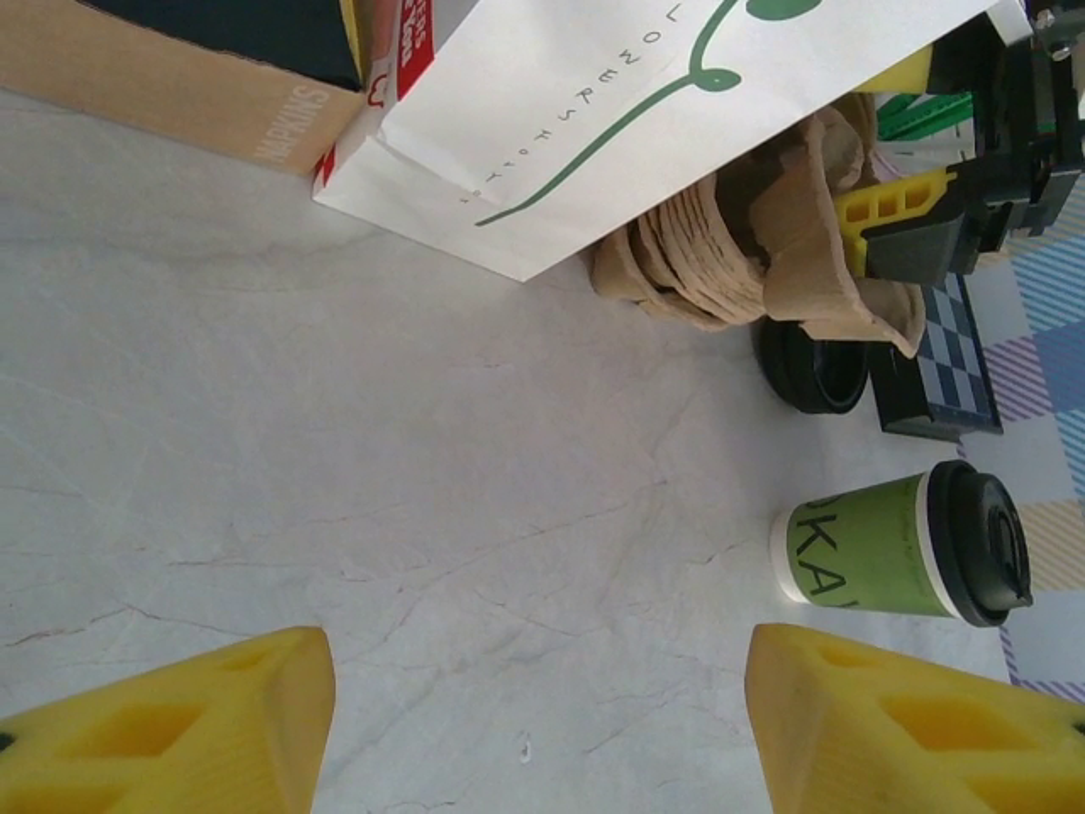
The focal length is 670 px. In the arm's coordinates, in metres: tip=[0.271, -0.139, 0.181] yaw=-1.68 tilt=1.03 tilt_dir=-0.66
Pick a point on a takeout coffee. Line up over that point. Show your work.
Takeout coffee: pixel (899, 543)
Where the gripper would land: (201, 664)
Offset right in the image ≈ 0.313 m
Offset up in the image ≈ 0.057 m
Image right, in the arm's axes = (cos(yaw), sin(yaw)) = (cos(-1.68), sin(-1.68)) = (-0.109, -0.994)
Image up, in the arm's axes = (-sin(yaw), cos(yaw)) = (0.994, -0.109)
Move = offset right × image right + offset up × image up = 0.313 × (-0.109, -0.994) + 0.057 × (0.994, -0.109) = (0.023, -0.317) m
New position = tip + move = (0.271, -0.139) + (0.023, -0.317) = (0.294, -0.456) m
Length of the move = √(0.023² + (-0.317)²) = 0.318 m
Lined up to begin with (within 0.02 m)? 0.318 ≥ 0.02, so no
